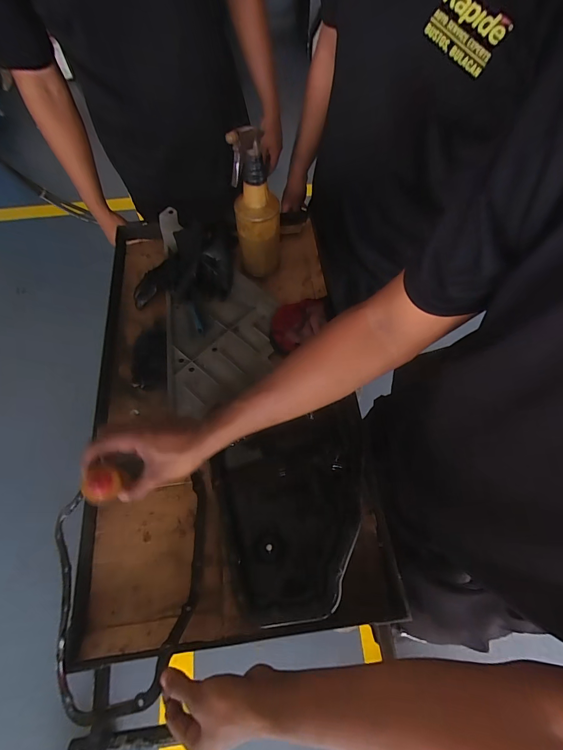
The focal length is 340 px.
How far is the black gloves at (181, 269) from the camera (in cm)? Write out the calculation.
Opposite edges: (136, 287), (232, 286)
Actual size ≈ 21.0 cm
Size in the image = sqrt((232 - 136)^2 + (287 - 286)^2) = 96 px
Depth = focal length * actual size / size in the image = 340 * 21.0 / 96 = 74.4 cm
